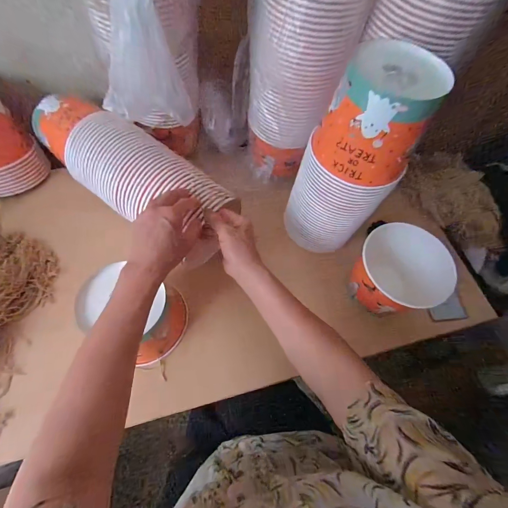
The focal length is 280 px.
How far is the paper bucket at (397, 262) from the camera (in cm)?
53.4
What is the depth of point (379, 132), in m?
0.426
